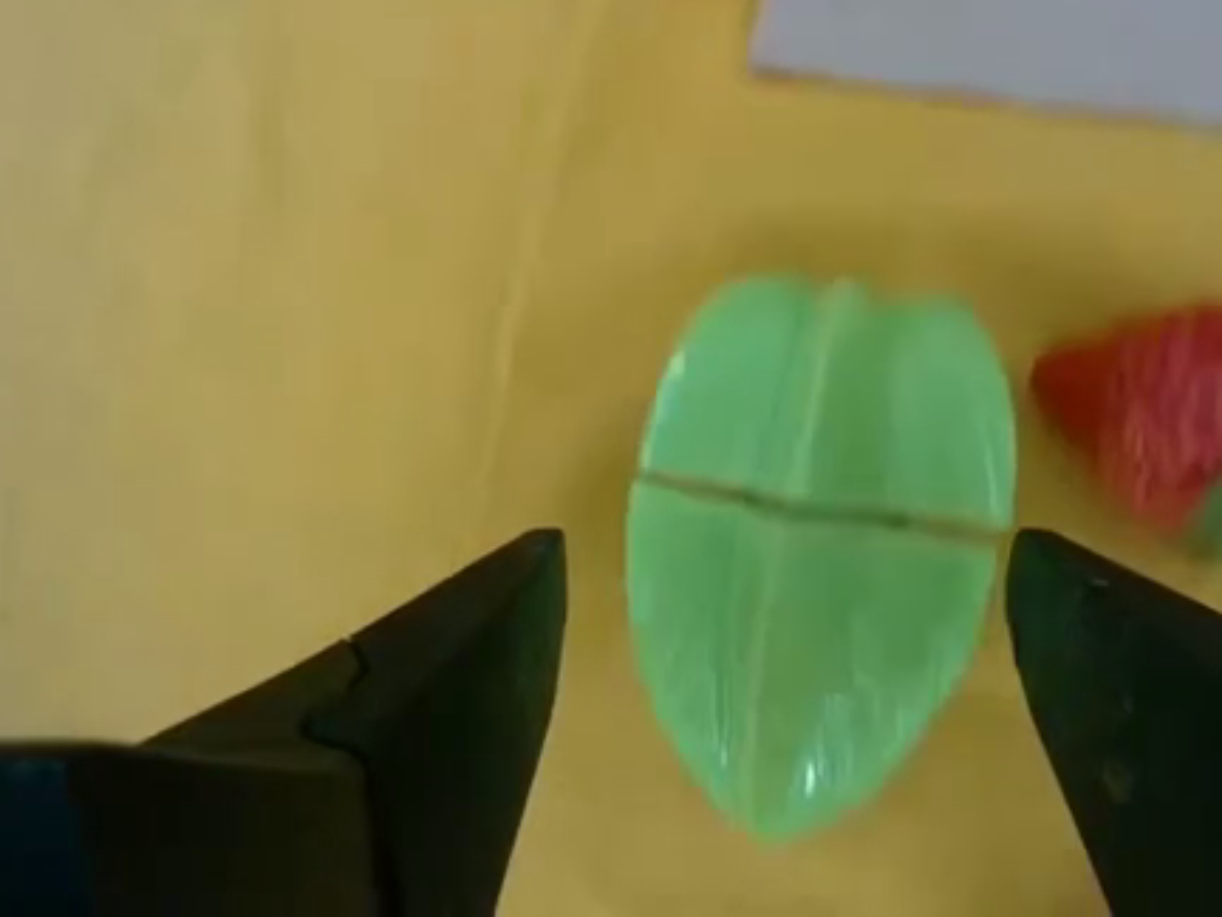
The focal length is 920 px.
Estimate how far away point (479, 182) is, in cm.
16.6
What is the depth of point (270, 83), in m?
0.178
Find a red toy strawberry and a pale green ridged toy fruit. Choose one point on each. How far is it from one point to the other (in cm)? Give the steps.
Red toy strawberry: at (1175, 423), depth ≈ 11.7 cm
Pale green ridged toy fruit: at (821, 573), depth ≈ 11.2 cm
Difference across the image ≈ 4.9 cm
Depth difference = 11.7 - 11.2 = 0.5 cm
Straight-line distance = √(difference across the image² + depth difference²) = √(4.9² + 0.5²) = 4.9 cm
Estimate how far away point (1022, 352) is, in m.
0.143
